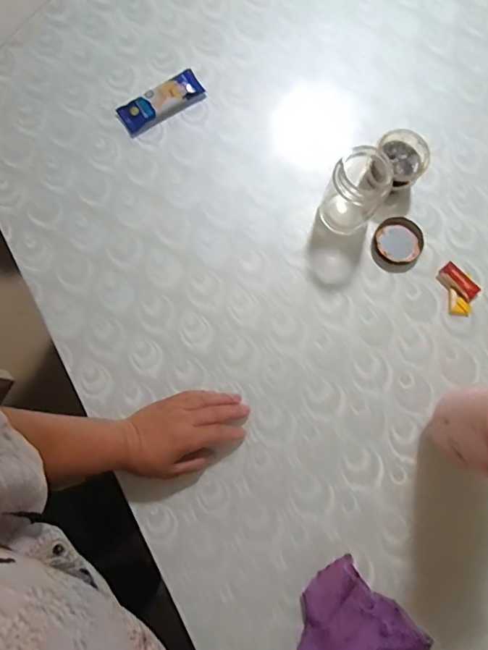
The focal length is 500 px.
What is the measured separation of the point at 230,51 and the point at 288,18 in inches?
4.42

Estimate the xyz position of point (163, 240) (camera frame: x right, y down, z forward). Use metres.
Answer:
(-0.106, -0.111, 0.655)

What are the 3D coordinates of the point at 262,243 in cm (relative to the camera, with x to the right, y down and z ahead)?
(2.4, -10.8, 66.0)

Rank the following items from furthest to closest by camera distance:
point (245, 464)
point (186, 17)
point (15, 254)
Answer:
point (186, 17)
point (15, 254)
point (245, 464)

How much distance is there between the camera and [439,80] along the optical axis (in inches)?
28.90

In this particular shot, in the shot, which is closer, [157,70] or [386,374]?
[386,374]

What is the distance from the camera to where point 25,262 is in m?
0.662

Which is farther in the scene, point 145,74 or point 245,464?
point 145,74

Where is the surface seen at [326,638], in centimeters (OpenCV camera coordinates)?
(9.2, 34.9, 55.5)

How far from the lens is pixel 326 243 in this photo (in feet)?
2.185

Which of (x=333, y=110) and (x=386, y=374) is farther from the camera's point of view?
(x=333, y=110)

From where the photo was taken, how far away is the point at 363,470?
0.602m

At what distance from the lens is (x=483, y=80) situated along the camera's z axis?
2.421 feet

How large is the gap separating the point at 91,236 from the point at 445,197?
48.4cm

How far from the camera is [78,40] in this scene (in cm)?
71.1

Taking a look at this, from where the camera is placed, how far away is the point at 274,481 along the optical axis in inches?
23.62

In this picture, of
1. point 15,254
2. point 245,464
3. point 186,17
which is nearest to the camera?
point 245,464

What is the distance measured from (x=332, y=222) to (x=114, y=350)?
0.332 meters

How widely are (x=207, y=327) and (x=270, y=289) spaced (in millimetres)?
93

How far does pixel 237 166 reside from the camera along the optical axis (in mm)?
689

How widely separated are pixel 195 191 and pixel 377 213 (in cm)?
24.6

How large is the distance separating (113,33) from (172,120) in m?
0.155

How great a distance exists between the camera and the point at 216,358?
62.4 cm
